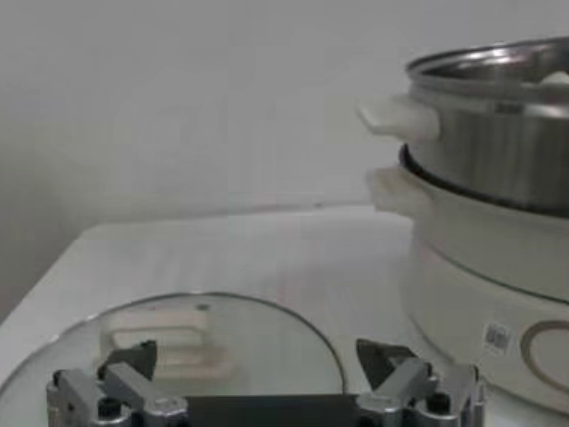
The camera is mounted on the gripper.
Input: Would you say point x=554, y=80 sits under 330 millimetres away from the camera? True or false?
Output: False.
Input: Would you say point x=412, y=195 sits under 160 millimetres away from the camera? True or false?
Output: False.
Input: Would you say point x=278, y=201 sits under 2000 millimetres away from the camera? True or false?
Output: True.
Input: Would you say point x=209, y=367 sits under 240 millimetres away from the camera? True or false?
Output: False.
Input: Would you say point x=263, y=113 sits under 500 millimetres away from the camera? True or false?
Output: False.
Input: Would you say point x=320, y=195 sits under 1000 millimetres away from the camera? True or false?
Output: True.
